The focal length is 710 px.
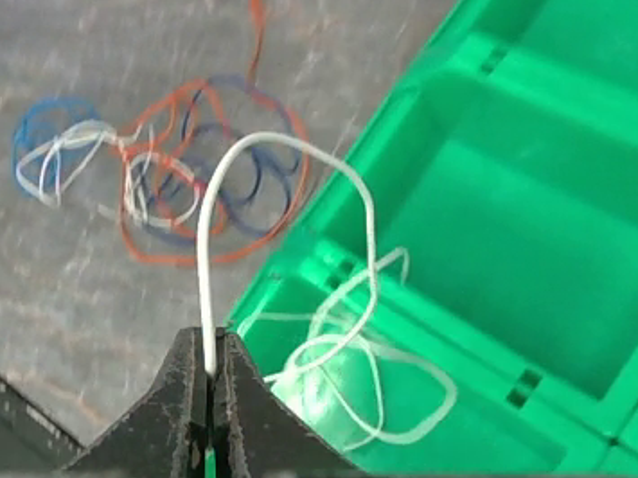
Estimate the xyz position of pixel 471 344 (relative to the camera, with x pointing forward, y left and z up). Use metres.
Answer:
(0.292, -0.060, -0.043)

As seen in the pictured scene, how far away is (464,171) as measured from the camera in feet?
1.323

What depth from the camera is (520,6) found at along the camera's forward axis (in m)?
0.414

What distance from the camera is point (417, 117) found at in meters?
0.386

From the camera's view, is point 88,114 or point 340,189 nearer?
point 340,189

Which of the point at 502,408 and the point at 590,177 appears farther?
the point at 590,177

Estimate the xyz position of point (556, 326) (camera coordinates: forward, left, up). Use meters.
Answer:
(0.363, -0.115, -0.043)

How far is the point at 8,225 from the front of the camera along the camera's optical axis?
47.3 centimetres

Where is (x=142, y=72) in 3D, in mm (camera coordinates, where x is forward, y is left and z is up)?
(490, 125, 118)

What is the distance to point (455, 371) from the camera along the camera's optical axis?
289 mm

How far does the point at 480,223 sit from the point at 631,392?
0.137 metres

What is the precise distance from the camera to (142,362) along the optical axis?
0.410 metres

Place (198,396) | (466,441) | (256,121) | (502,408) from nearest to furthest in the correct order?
(198,396) < (502,408) < (466,441) < (256,121)

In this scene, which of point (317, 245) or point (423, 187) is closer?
point (317, 245)

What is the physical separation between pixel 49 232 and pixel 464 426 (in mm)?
293

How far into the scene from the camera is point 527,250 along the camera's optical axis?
38.0 cm

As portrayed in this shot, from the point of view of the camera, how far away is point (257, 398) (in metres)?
0.104

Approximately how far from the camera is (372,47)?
0.450 metres

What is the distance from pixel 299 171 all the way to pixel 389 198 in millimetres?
64

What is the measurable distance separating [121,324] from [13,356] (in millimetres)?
80

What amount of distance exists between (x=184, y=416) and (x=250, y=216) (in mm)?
336

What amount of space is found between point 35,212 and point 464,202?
28.6 cm

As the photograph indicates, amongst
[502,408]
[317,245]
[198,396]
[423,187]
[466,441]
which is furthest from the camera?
[423,187]
